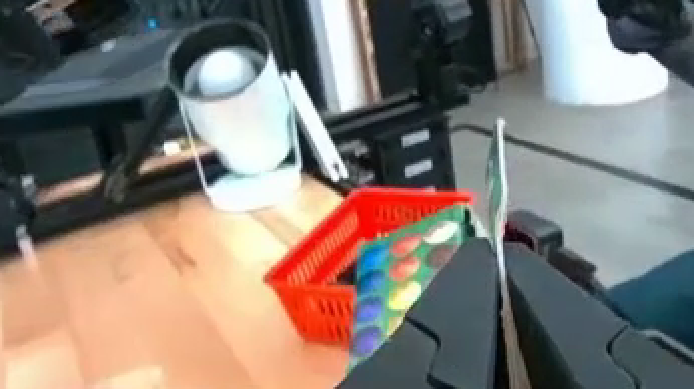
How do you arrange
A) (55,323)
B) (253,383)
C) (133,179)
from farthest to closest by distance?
(133,179)
(55,323)
(253,383)

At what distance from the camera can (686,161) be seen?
86.32 inches

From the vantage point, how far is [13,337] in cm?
56.5

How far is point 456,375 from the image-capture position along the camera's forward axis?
0.06 m

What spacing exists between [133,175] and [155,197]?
0.121 ft

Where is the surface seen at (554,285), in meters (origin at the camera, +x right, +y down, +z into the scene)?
(0.028, 0.012, 0.085)

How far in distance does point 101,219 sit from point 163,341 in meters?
0.28

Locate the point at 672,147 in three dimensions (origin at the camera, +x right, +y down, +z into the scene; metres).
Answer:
(1.230, -0.176, 2.316)

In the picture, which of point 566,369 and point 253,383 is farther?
point 253,383

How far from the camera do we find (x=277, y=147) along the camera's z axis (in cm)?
75.1

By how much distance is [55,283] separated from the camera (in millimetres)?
638

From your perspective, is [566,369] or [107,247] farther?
[107,247]

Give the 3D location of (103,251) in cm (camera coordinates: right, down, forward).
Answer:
(-24.0, 5.6, 68.5)

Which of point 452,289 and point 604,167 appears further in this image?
point 604,167

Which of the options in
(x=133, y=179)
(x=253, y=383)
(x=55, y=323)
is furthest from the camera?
(x=133, y=179)

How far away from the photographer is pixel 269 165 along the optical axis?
755mm

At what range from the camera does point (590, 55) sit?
9.582ft

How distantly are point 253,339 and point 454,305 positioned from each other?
0.44 m

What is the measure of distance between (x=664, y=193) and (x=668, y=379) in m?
2.20

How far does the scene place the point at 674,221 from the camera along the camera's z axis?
72.97 inches

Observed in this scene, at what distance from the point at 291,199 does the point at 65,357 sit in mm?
279

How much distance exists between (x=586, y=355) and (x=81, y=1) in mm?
392

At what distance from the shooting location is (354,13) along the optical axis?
291.8cm
